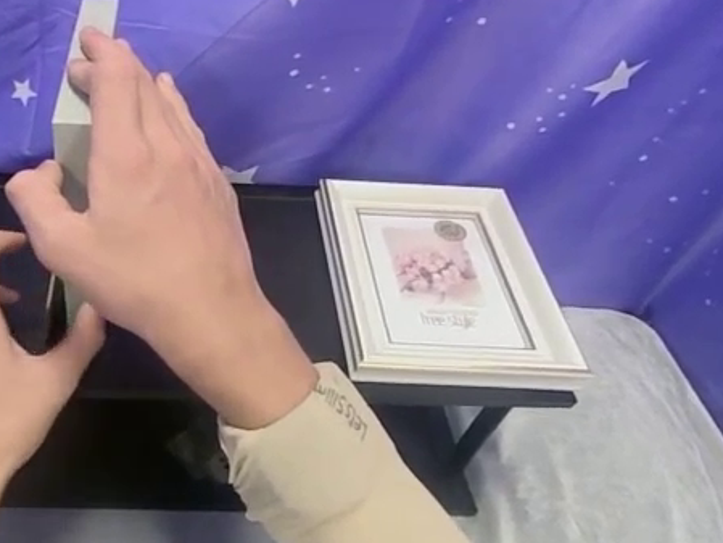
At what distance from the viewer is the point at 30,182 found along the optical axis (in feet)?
1.04

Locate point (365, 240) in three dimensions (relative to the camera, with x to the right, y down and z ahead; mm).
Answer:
(2, -26, 577)

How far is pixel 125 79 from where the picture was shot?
32.2 cm

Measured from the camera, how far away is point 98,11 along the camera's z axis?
0.41 metres

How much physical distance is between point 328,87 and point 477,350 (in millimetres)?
235

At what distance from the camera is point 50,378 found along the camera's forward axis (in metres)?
0.38

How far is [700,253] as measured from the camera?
827 mm

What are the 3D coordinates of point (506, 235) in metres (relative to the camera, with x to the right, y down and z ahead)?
(0.105, -0.030, 0.610)

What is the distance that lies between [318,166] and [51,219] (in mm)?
355

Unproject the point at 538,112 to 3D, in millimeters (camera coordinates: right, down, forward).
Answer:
(131, -134, 626)

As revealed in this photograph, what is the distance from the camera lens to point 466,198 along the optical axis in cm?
63.0

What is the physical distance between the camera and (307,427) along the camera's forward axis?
333 millimetres

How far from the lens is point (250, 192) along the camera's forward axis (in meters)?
0.64

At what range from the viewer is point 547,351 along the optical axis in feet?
1.74
